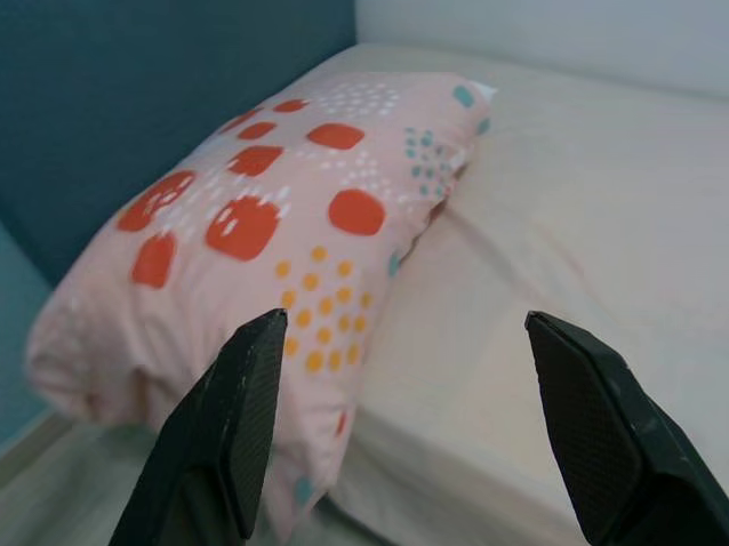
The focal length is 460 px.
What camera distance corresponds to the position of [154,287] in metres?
0.400

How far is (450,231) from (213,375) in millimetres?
557

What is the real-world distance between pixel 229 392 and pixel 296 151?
1.425 feet

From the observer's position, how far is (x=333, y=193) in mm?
450

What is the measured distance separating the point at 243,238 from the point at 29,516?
757 mm

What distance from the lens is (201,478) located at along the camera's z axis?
0.223 feet

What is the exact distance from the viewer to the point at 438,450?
42.6 centimetres

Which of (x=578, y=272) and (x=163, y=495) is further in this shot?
(x=578, y=272)

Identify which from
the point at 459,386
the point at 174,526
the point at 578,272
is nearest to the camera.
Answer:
the point at 174,526

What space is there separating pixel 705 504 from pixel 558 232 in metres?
0.591

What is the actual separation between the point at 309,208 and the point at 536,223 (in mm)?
339

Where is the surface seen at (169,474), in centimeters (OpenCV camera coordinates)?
(-2.7, 2.8, 6.5)

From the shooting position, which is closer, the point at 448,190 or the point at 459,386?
the point at 459,386

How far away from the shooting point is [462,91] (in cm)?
66.3

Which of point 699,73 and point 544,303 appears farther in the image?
point 699,73

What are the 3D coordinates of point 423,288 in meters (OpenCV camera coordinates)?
(0.069, 0.018, 0.549)

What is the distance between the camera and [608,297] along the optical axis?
0.531m

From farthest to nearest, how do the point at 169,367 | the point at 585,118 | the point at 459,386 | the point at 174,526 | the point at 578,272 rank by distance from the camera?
the point at 585,118 > the point at 578,272 > the point at 459,386 > the point at 169,367 > the point at 174,526

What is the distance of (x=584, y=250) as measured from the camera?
1.923ft

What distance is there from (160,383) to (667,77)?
0.993 meters

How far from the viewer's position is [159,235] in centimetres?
42.5

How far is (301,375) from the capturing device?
37.2cm

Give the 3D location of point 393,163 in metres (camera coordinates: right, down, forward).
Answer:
(0.031, -0.117, 0.504)
